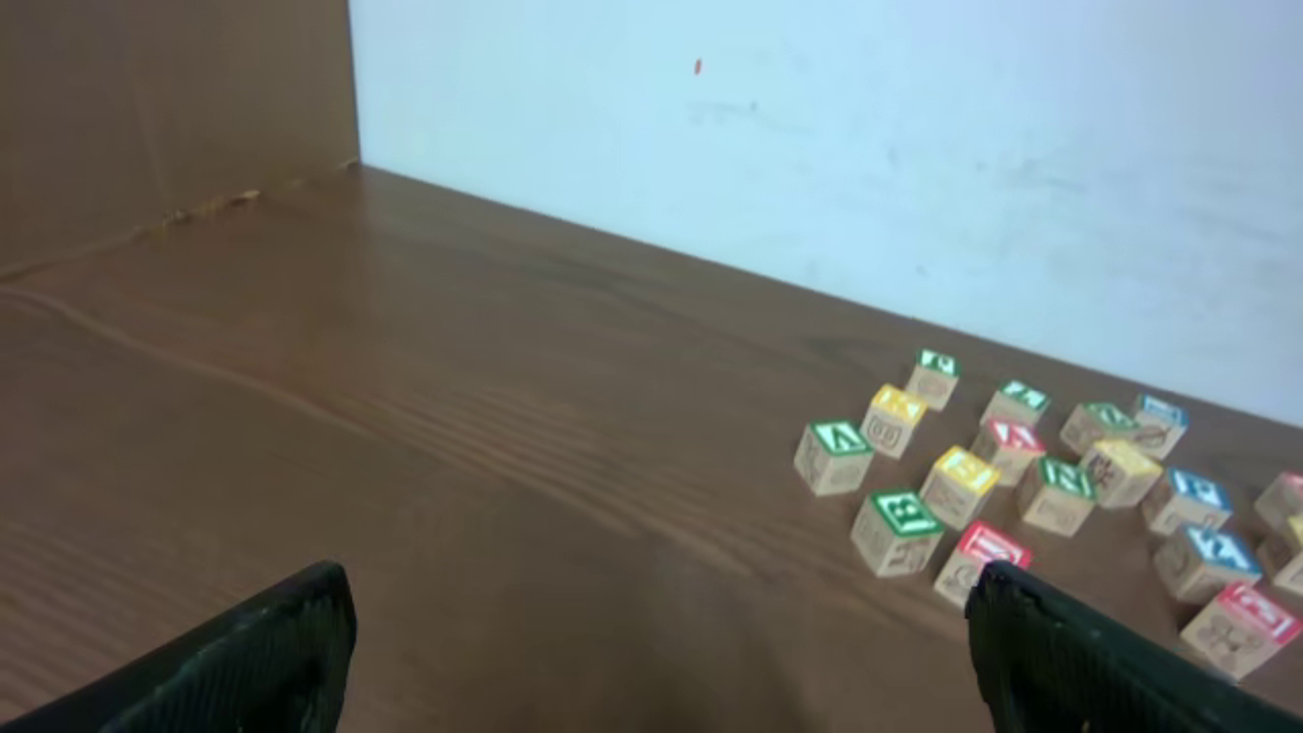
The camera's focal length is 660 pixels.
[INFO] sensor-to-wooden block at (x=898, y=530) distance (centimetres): 32.4
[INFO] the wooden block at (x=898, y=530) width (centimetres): 3.9
